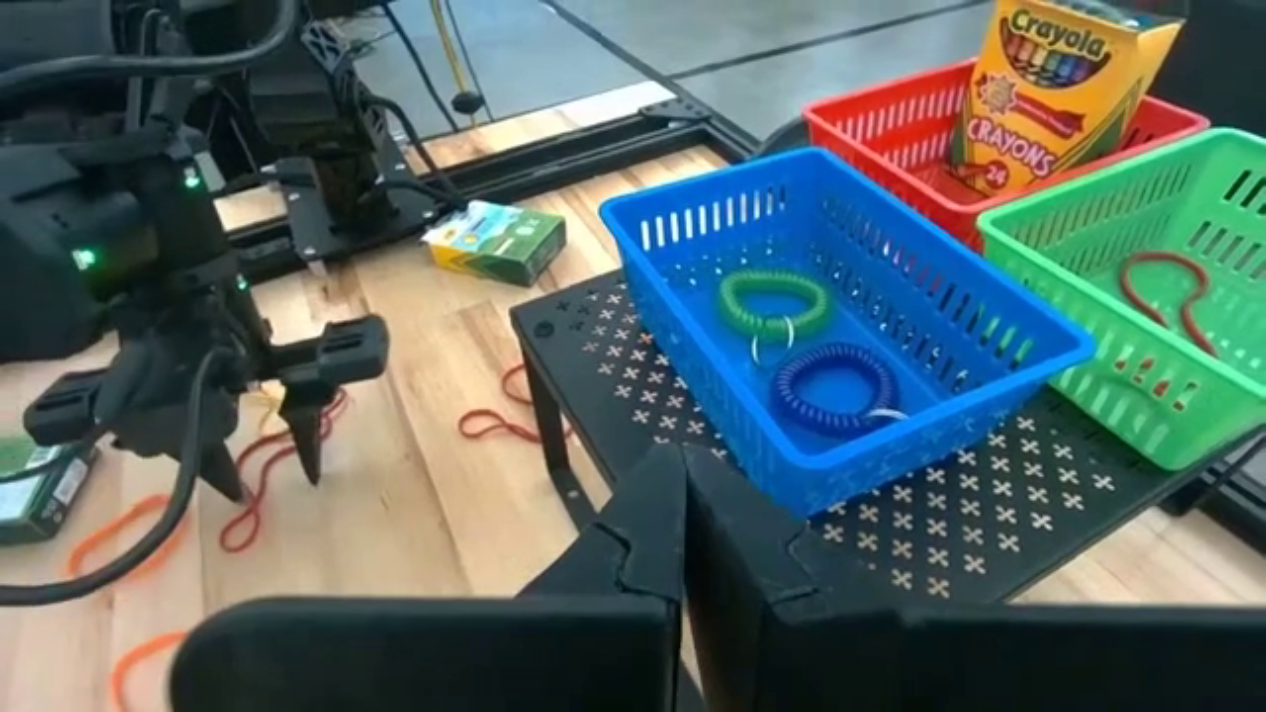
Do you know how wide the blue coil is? 50 mm
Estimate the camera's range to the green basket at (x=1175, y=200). 297 mm
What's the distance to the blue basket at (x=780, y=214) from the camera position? 303 mm
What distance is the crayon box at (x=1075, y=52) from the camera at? 288 mm
